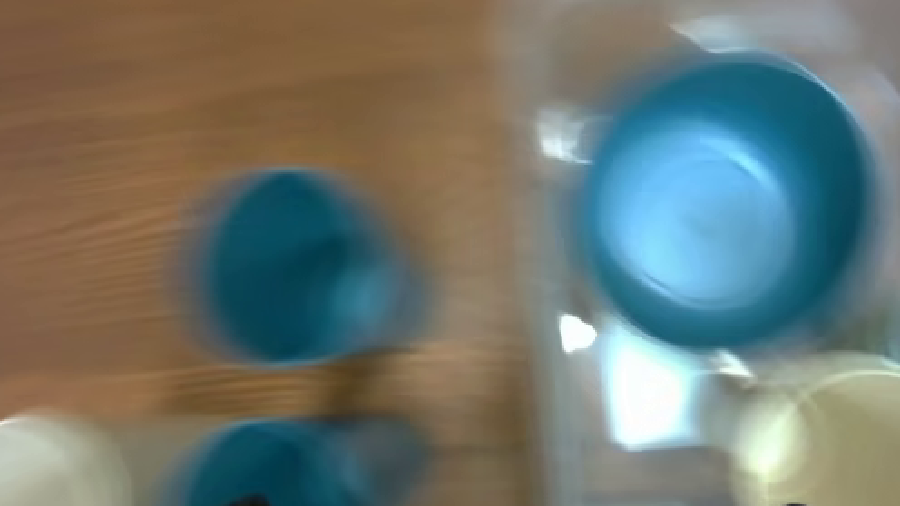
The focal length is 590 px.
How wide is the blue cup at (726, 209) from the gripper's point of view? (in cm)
16.3
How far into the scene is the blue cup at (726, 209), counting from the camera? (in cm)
38.1
